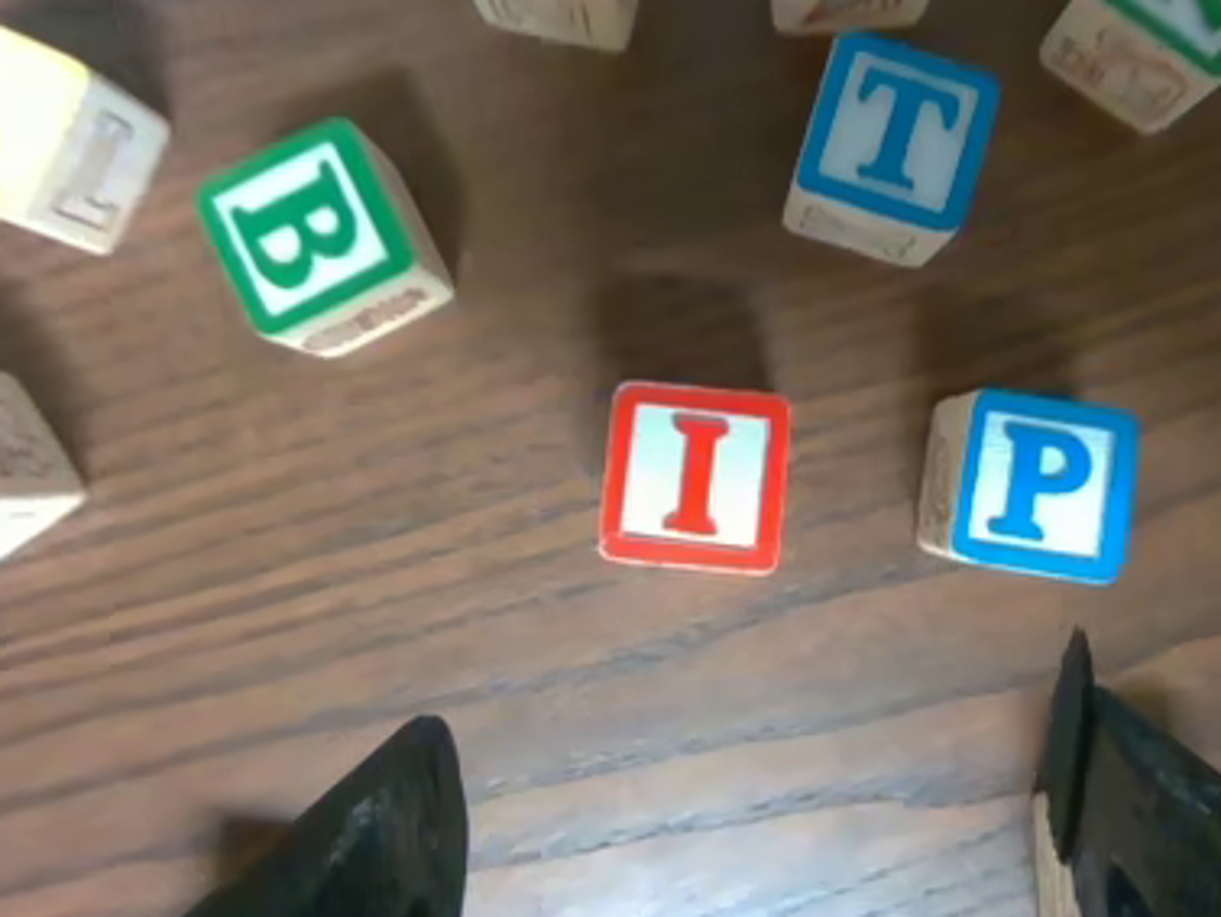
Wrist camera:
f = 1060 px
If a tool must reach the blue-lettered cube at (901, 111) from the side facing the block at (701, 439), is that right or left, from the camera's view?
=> Left
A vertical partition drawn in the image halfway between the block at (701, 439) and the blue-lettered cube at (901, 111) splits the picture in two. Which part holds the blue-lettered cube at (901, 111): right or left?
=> Right
